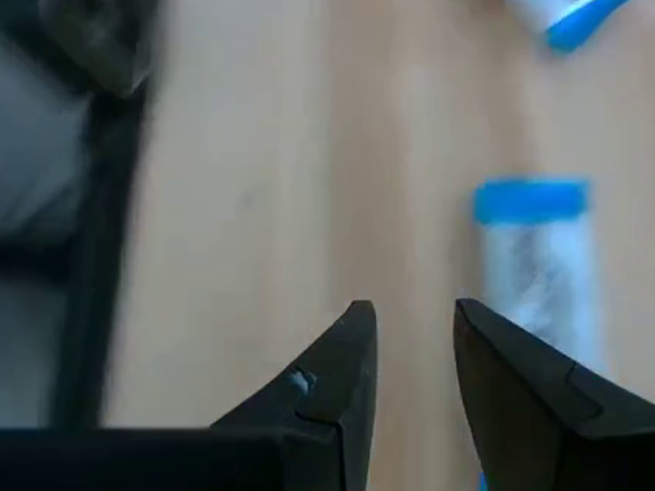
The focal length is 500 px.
Say the depth of the spot at (586,14).
1) 76 millimetres
2) 165 millimetres
=> 2) 165 millimetres
How far is the spot at (278,236) from where the picture was taken?
1) 85 millimetres
2) 170 millimetres
3) 673 millimetres
4) 338 millimetres
=> 2) 170 millimetres
ok so the spot at (430,17) and the spot at (540,190), which one is further away from the camera in this shot
1) the spot at (430,17)
2) the spot at (540,190)
=> 1) the spot at (430,17)
Depth estimate for the spot at (497,2), please.
1) 182 millimetres
2) 79 millimetres
3) 276 millimetres
4) 120 millimetres
=> 1) 182 millimetres
